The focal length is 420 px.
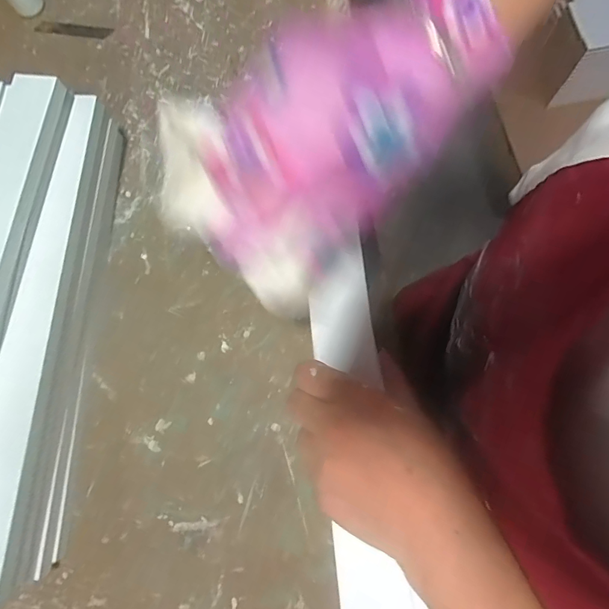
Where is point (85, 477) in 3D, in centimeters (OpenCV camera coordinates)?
(-20.6, 16.3, 39.3)

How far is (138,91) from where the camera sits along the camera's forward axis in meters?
0.504

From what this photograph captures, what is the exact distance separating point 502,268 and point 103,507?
39.4 cm

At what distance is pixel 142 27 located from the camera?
1.732 feet

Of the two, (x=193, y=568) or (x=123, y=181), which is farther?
(x=123, y=181)

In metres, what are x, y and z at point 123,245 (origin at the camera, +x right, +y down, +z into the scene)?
(-0.196, -0.064, 0.452)

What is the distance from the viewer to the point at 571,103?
1.386 metres

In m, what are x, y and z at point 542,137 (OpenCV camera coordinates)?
(0.870, -0.610, 1.525)

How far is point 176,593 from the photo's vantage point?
0.370 meters

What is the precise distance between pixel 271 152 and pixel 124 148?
37.2 cm

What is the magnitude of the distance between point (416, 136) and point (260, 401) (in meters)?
0.291

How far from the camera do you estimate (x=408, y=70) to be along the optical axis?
18.1 centimetres

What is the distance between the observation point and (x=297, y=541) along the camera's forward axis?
372 mm

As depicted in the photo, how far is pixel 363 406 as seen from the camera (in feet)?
0.761

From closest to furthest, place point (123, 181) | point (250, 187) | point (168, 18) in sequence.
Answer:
point (250, 187)
point (123, 181)
point (168, 18)

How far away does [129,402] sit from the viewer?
1.338 ft

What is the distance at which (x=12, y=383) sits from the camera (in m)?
0.374

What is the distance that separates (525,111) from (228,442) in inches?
61.18

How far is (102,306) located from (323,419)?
0.302 meters

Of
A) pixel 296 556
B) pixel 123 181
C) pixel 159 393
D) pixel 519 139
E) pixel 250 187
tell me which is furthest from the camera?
pixel 519 139

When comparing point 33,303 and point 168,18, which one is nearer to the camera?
point 33,303

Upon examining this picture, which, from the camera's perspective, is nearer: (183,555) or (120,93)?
(183,555)

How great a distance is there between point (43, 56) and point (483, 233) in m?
1.093
